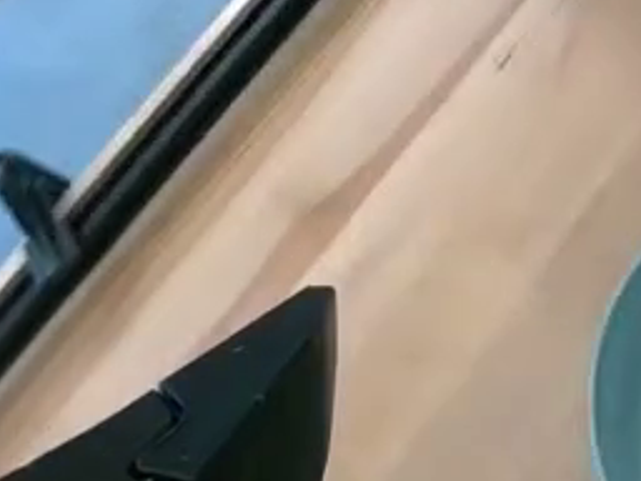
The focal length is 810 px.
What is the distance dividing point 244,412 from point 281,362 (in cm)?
1.1

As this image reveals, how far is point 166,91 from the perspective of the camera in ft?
1.479

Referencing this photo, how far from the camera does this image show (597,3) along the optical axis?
1.296 ft

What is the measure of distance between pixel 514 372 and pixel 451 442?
4.1cm

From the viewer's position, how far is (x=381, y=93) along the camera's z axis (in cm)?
42.2

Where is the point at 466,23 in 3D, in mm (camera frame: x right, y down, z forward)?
(78, -114, 418)

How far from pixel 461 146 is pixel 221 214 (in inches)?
5.09

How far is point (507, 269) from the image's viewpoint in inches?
14.61

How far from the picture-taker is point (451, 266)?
381mm

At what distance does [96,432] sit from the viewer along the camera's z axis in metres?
0.070

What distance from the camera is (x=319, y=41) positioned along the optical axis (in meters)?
0.446

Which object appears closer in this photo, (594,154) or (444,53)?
(594,154)

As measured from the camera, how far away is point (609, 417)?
0.324 m

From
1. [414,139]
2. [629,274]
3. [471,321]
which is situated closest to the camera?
[629,274]

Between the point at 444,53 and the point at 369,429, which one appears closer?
the point at 369,429

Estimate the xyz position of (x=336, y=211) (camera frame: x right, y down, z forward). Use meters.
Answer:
(0.009, -0.015, 0.409)

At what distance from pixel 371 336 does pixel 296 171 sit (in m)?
0.097

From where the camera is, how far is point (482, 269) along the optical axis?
0.376 meters

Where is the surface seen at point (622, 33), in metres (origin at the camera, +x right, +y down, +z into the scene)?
(0.151, -0.103, 0.385)

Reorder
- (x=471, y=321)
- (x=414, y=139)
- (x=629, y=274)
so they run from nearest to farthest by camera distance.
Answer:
1. (x=629, y=274)
2. (x=471, y=321)
3. (x=414, y=139)

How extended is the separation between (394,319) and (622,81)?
0.525 ft

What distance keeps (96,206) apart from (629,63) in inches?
11.07

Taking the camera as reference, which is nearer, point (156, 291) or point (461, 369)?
point (461, 369)
